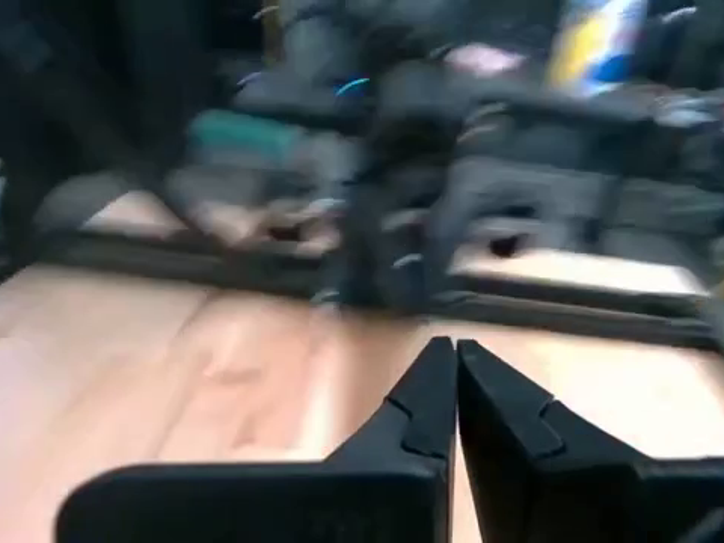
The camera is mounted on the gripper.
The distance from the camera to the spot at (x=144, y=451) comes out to 0.360 metres.
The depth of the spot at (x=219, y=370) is 0.433 metres.
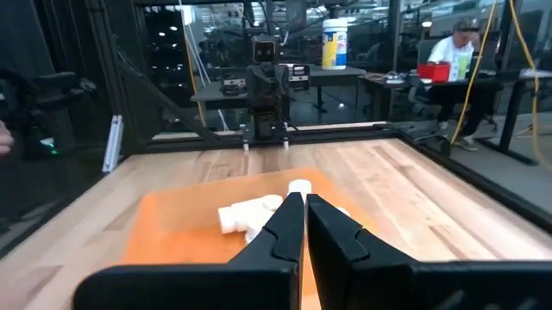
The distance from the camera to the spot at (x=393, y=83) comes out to 2.845 metres.
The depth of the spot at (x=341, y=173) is 0.577 metres.
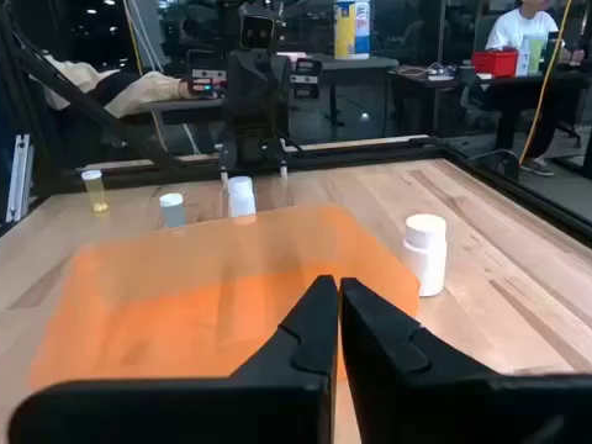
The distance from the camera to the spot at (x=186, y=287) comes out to 0.409 metres.
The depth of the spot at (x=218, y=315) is 0.373 metres.
